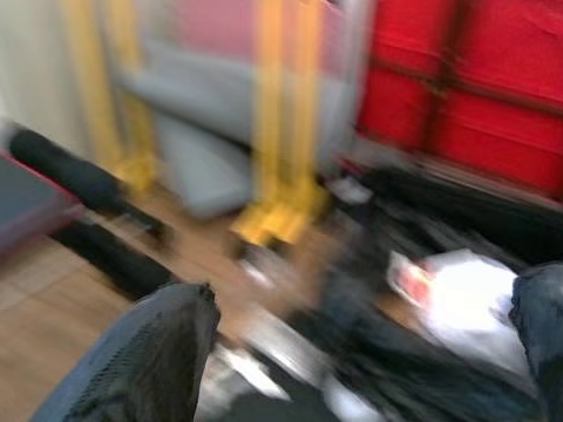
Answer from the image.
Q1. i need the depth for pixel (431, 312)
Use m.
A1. Roughly 0.957 m.

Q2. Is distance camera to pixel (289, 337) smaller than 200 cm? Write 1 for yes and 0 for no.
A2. 1

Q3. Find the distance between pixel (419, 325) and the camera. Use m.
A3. Roughly 0.959 m.

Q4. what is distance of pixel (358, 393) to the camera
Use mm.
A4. Roughly 907 mm.

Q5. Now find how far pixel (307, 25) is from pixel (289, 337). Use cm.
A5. Roughly 70.4 cm.

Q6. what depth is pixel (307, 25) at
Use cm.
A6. Roughly 106.9 cm.

